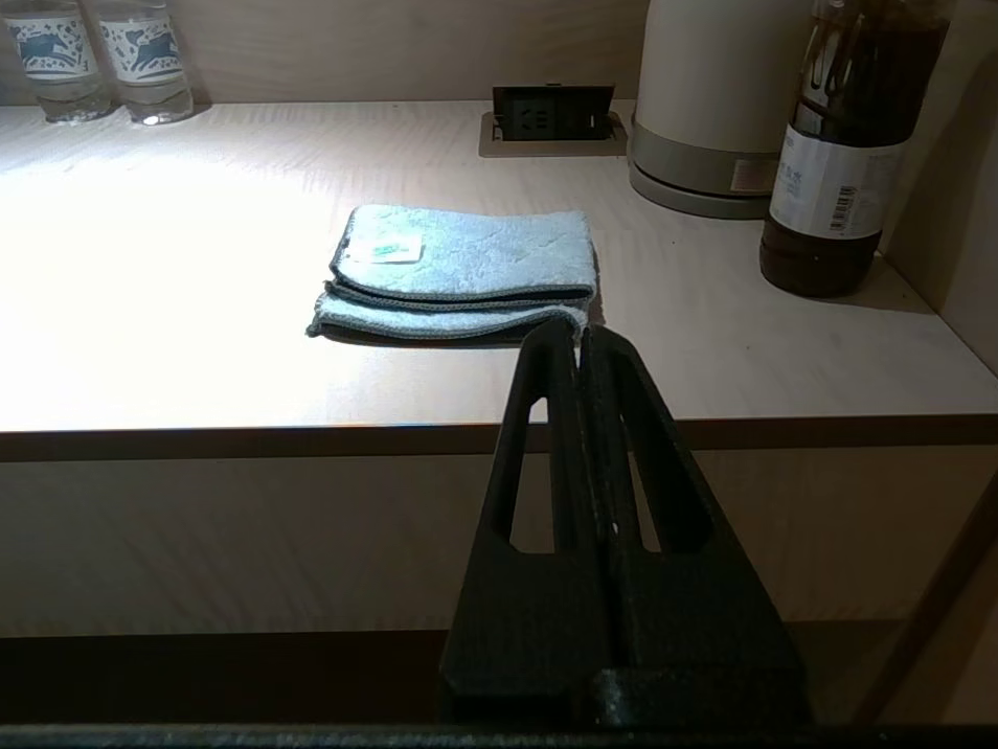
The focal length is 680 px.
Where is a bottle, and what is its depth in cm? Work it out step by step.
Position in the image: (877, 39)
Opposite edges: (789, 125), (902, 151)
Span in pixels = √((902 - 789)² + (151 - 125)²) = 116 px
True span ≈ 5.8 cm
Depth = focal length × true span / span in pixels = 680 × 5.8 / 116 = 34.0 cm
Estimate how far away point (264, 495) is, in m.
0.33
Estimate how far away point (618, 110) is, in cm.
68.7
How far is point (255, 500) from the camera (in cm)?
33.6
